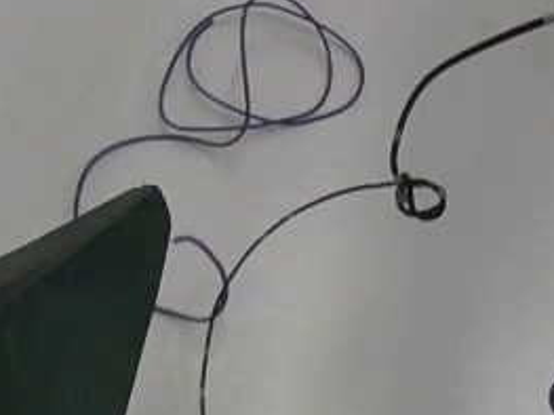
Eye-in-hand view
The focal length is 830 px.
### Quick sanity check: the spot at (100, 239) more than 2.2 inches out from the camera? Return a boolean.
true

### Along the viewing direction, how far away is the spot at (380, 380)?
About 12.2 inches.

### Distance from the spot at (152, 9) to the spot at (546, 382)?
Close to 9.2 inches.

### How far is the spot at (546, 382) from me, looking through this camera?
The depth is 12.3 inches.

